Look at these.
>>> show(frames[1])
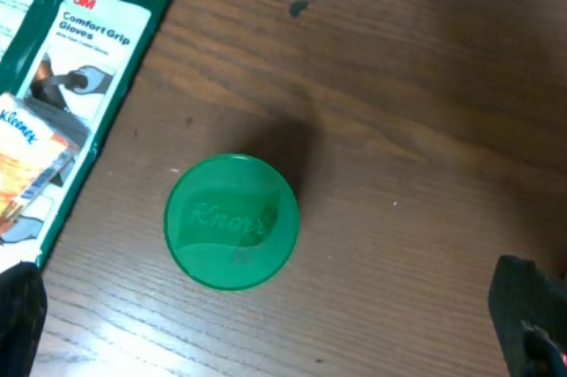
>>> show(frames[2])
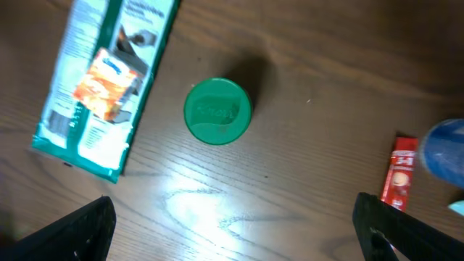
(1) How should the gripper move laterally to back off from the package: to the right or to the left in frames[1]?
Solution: Right.
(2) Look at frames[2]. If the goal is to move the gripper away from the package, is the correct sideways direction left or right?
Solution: Right.
